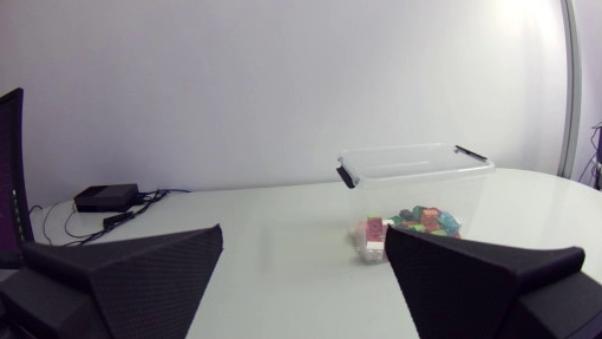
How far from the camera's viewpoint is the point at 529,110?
2.778 ft

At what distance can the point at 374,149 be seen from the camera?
1.829 ft

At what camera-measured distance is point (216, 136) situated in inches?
32.24

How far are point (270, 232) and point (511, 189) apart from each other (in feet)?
2.519

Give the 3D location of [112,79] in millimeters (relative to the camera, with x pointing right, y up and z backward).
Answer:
(-656, 308, -726)

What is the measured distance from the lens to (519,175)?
77.8cm

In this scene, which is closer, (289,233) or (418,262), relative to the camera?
(418,262)

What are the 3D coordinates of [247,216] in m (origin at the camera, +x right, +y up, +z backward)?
(-0.139, -0.123, -0.678)

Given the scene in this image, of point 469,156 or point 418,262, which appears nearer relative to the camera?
point 418,262

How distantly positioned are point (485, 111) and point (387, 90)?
43.9cm

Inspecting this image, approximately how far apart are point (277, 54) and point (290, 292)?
64.5 centimetres

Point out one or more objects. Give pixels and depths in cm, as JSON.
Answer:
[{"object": "container", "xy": [419, 175], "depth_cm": 38.9}]

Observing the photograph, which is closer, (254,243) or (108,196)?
(254,243)

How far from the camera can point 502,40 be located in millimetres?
749

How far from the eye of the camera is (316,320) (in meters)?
0.348

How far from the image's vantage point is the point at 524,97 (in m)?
0.827

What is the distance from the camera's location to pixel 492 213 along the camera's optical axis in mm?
568

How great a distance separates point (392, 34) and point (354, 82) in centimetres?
20.7
